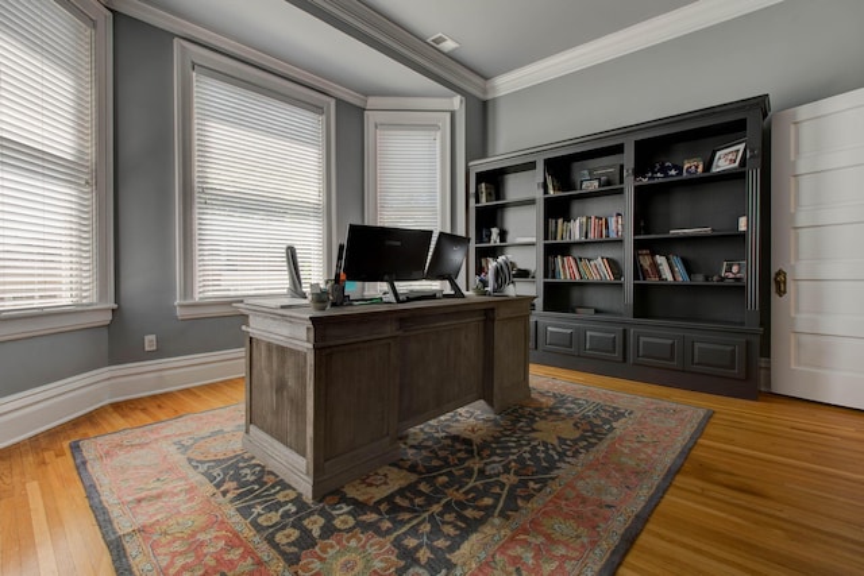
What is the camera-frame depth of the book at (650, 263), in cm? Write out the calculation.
Edges: (643, 249), (651, 280)
Physical span across the line of sight ≈ 29.5 cm
Apparent span = sqrt((651 - 643)^2 + (280 - 249)^2) = 32 px
Focal length ≈ 400 px
Distance from the camera = focal length * physical span / apparent span = 400 * 29.5 / 32 = 368.8 cm
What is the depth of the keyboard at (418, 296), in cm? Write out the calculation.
Edges: (400, 296), (442, 292)
Physical span across the line of sight ≈ 27.0 cm
Apparent span = sqrt((442 - 400)^2 + (296 - 292)^2) = 42 px
Distance from the camera = focal length * physical span / apparent span = 400 * 27.0 / 42 = 257.1 cm
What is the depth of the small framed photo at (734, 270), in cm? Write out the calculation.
Edges: (720, 271), (746, 270)
Physical span across the line of sight ≈ 21.0 cm
Apparent span = sqrt((746 - 720)^2 + (271 - 270)^2) = 26 px
Distance from the camera = focal length * physical span / apparent span = 400 * 21.0 / 26 = 323.1 cm
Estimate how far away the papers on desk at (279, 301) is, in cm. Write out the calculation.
Edges: (242, 302), (309, 302)
Physical span across the line of sight ≈ 34.9 cm
Apparent span = 309 - 242 = 67 px
Distance from the camera = focal length * physical span / apparent span = 400 * 34.9 / 67 = 208.4 cm
